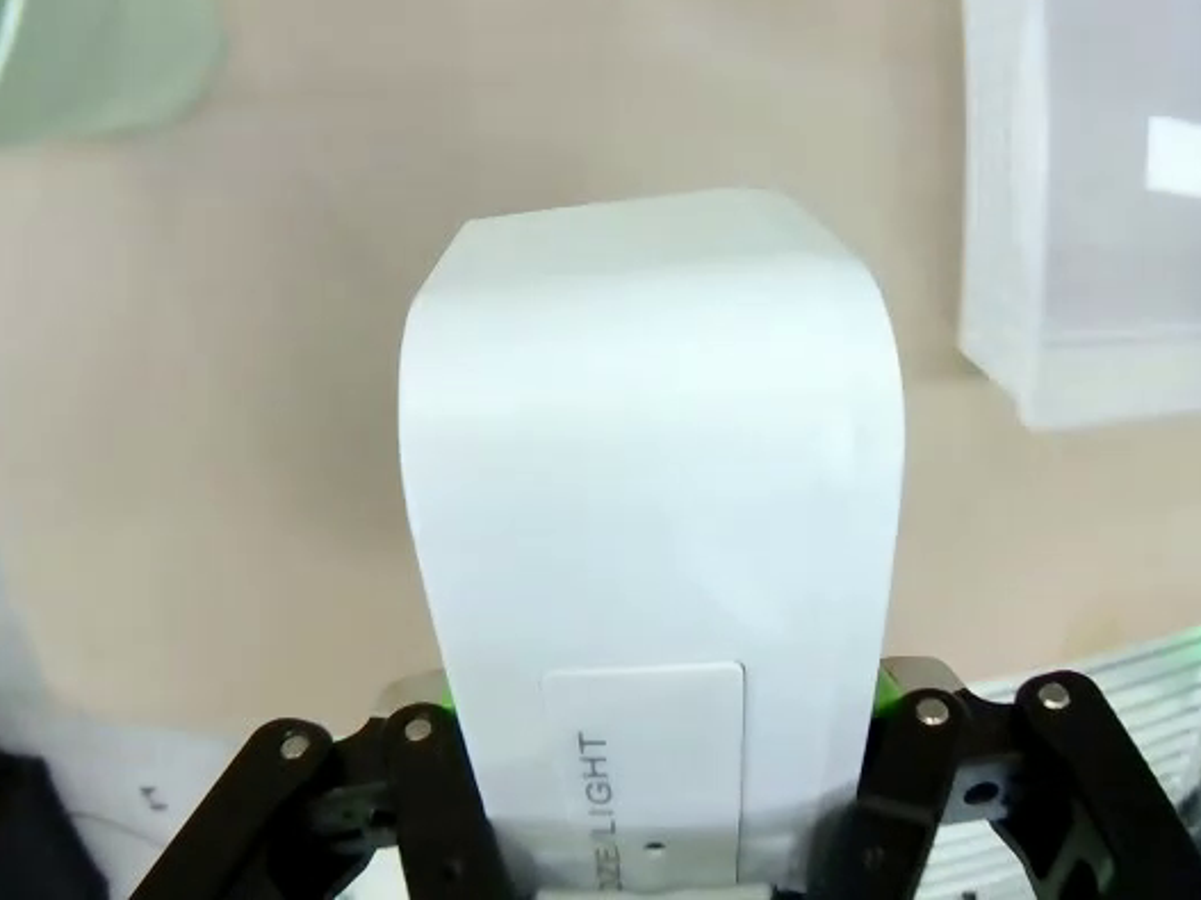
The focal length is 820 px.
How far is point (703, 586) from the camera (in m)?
0.08
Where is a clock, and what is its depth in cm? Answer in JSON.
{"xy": [648, 488], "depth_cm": 7.8}
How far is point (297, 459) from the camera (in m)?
0.34
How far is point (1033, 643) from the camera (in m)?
0.41
